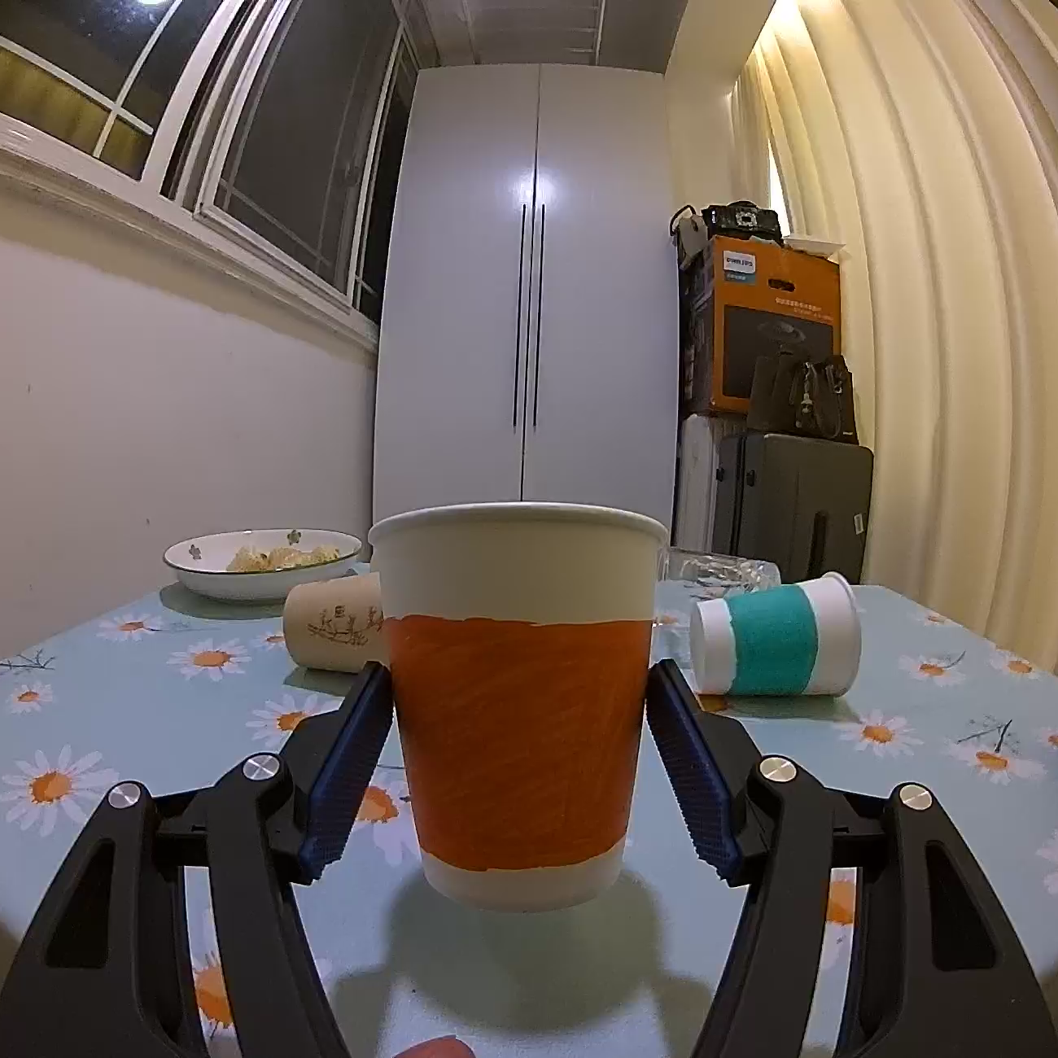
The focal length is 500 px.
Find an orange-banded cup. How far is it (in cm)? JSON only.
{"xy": [518, 611], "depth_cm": 9.4}
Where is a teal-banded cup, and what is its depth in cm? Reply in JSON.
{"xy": [794, 637], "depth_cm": 23.7}
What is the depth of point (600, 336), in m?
1.51
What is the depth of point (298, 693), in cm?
24.7
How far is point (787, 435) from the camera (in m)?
1.07
